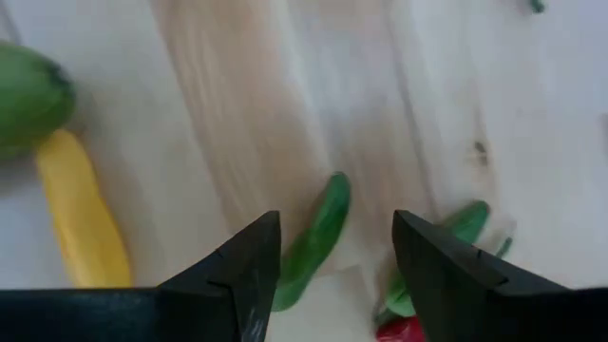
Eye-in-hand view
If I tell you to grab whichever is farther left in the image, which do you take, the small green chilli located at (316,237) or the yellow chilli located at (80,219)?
The yellow chilli.
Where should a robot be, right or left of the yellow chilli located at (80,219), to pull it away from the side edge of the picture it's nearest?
Right.
